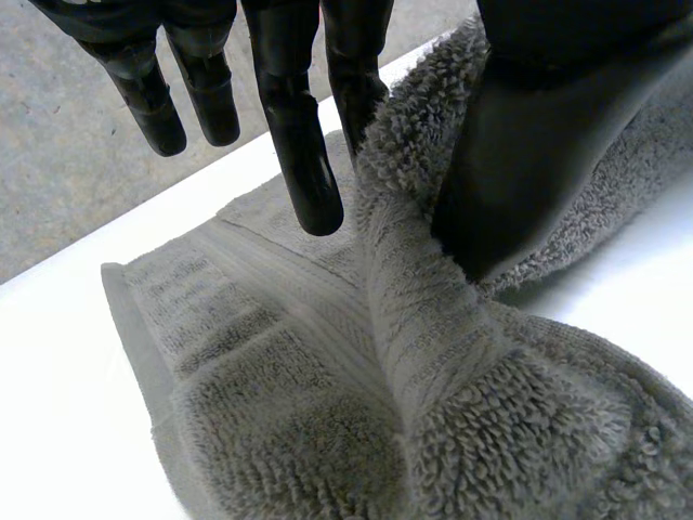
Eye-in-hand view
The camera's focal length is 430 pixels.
measured depth of pixel 65,157 = 56cm.
depth to pixel 171,172 = 63cm.
camera-to-pixel 39,272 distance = 52cm.
lens-to-pixel 31,154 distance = 54cm.
